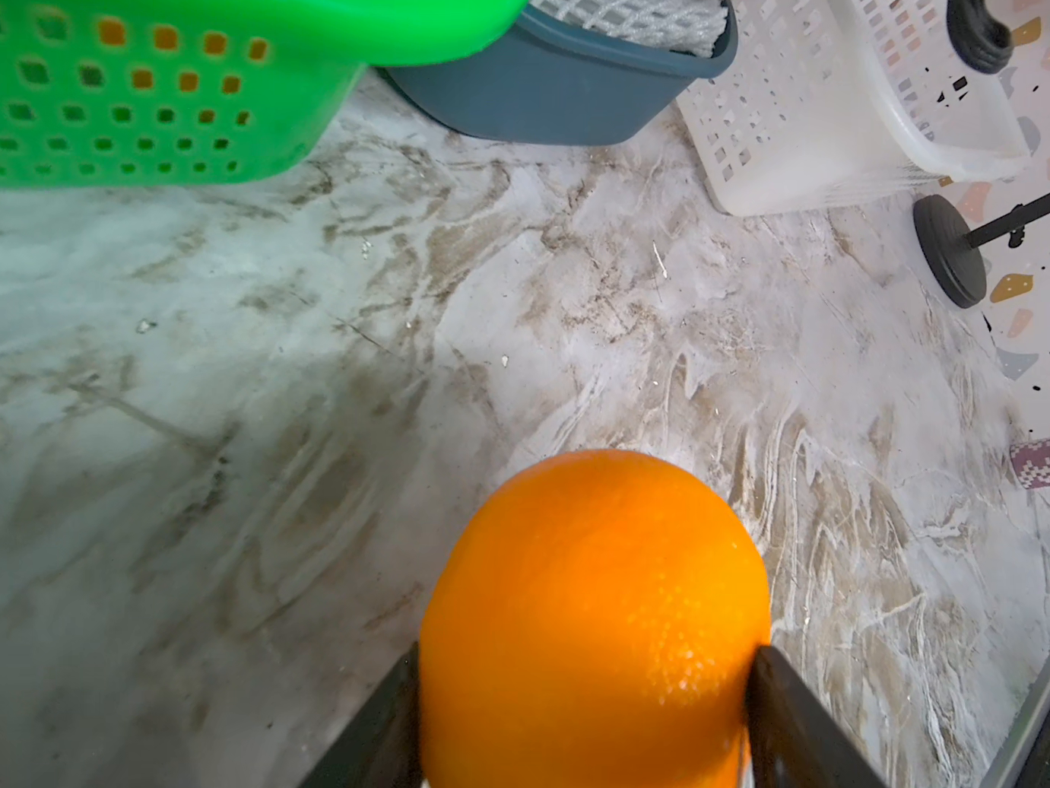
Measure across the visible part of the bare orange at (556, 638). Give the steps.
True span ≈ 5.8 cm
Opposite edges: (420, 638), (768, 638)
Span in the image = 768 - 420 = 348 px
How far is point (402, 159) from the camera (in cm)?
18.5
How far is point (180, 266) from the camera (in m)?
0.137
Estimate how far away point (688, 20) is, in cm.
18.8
